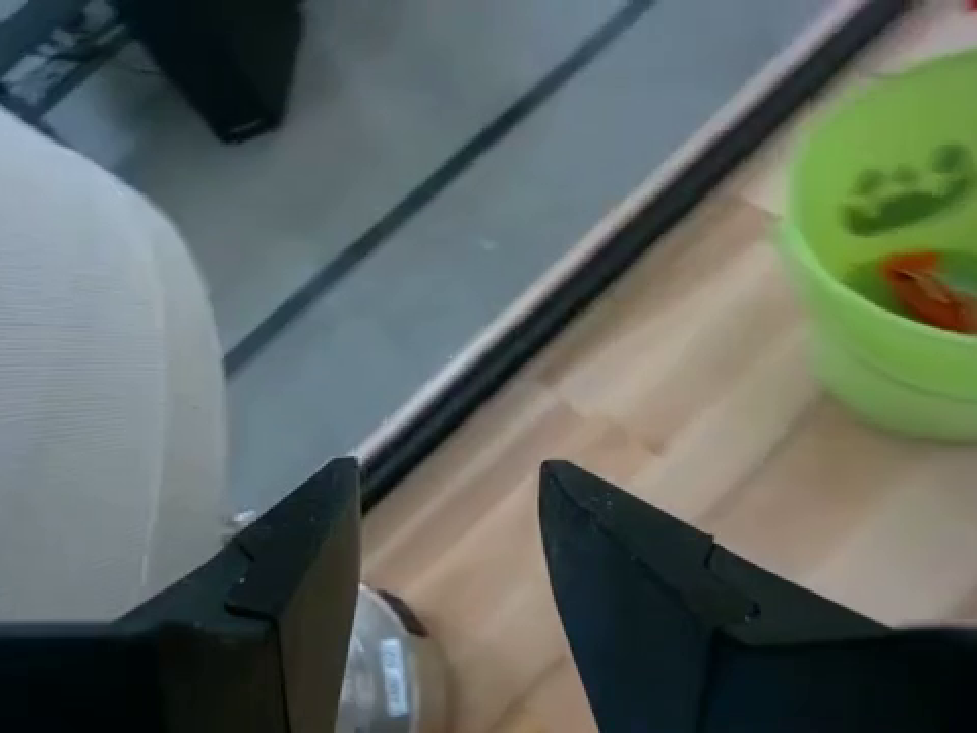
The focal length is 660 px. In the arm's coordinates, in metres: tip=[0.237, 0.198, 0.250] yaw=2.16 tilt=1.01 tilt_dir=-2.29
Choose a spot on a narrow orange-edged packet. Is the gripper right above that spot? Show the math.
Narrow orange-edged packet: at (941, 306)
Where the gripper would land: (629, 706)
Error right in the image ≈ 0.181 m
Error up in the image ≈ 0.159 m
Image right, in the arm's axes = (cos(yaw), sin(yaw)) = (cos(2.16), sin(2.16)) = (-0.556, 0.831)
Image up, in the arm's axes = (-sin(yaw), cos(yaw)) = (-0.831, -0.556)
Move = error right × image right + error up × image up = 0.181 × (-0.556, 0.831) + 0.159 × (-0.831, -0.556) = (-0.233, 0.062) m
Goal = tip + move = (0.237, 0.198) + (-0.233, 0.062) = (0.004, 0.260) m
Distance to move = √((-0.233)² + 0.062²) = 0.241 m
Lined up (within 0.02 m)? 0.241 ≥ 0.02, so no
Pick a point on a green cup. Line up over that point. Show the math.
Green cup: at (912, 172)
Where the gripper would land: (629, 706)
Error right in the image ≈ 0.183 m
Error up in the image ≈ 0.212 m
Image right, in the arm's axes = (cos(yaw), sin(yaw)) = (cos(2.16), sin(2.16)) = (-0.556, 0.831)
Image up, in the arm's axes = (-sin(yaw), cos(yaw)) = (-0.831, -0.556)
Move = error right × image right + error up × image up = 0.183 × (-0.556, 0.831) + 0.212 × (-0.831, -0.556) = (-0.278, 0.034) m
Goal = tip + move = (0.237, 0.198) + (-0.278, 0.034) = (-0.041, 0.232) m
Distance to move = √((-0.278)² + 0.034²) = 0.280 m
Already lined up (within 0.02 m)? 0.280 ≥ 0.02, so no
